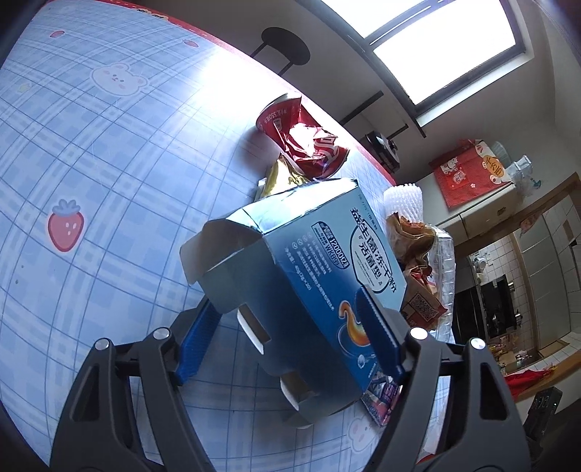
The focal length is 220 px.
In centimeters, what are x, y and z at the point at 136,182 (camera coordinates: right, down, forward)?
(-9.6, -3.2, 11.3)

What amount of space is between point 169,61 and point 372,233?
0.290 meters

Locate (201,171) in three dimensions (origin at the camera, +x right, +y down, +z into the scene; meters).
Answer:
(-0.066, -0.046, 0.152)

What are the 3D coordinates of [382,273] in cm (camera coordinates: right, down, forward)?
(7.4, 3.3, 16.9)

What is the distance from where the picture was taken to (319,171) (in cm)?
21.3

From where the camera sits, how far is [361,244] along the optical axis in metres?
0.163

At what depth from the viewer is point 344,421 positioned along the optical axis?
0.437 feet

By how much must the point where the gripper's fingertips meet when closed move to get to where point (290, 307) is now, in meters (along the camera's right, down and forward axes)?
(0.000, 0.000, -0.029)

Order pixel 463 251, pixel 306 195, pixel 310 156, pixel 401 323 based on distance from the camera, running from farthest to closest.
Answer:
pixel 463 251 → pixel 310 156 → pixel 306 195 → pixel 401 323

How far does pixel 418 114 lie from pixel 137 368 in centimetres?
186.4

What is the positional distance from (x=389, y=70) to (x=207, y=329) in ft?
5.260

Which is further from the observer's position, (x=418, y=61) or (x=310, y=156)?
(x=418, y=61)

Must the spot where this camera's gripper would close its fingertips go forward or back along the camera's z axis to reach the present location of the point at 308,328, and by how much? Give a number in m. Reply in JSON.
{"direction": "back", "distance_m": 0.029}

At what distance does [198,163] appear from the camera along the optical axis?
15.2 centimetres

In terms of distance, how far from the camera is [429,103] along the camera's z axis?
1.217 m

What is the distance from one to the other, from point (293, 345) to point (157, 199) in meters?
0.115

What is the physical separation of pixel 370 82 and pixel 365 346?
1.357 metres

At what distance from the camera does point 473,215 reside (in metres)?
1.156

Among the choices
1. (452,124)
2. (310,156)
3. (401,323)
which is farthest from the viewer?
(452,124)

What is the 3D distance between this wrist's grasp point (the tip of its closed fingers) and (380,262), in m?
0.085

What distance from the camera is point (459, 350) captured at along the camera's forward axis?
61mm

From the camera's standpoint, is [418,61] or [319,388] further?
[418,61]

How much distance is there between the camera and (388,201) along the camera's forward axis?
0.363 metres

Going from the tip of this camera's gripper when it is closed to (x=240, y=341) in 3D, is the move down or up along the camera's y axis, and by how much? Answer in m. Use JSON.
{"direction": "down", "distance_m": 0.029}

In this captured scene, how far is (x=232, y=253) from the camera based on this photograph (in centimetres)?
10.0

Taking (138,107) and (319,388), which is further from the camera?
(138,107)

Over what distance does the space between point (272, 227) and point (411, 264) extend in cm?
22.8
